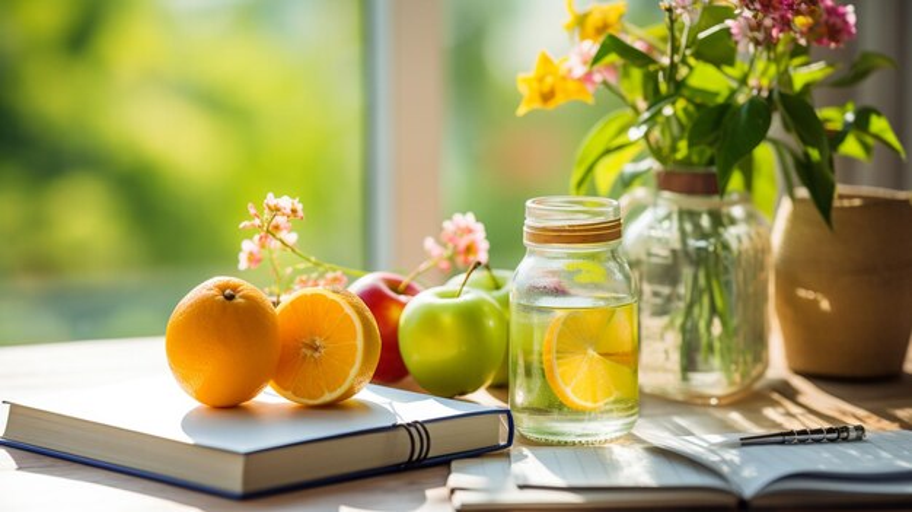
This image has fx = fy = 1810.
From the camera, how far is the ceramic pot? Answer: roughly 50.8 in
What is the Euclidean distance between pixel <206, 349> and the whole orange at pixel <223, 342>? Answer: roughly 0.5 in
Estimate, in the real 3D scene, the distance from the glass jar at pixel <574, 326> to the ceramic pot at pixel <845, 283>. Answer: roughly 10.9 in
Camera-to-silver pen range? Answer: roughly 42.5 in
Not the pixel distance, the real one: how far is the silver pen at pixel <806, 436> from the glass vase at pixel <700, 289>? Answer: roughly 7.3 in
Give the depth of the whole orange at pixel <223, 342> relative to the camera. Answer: roughly 42.4 in
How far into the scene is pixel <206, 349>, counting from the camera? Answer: roughly 42.5 in
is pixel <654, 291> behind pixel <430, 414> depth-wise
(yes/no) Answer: yes
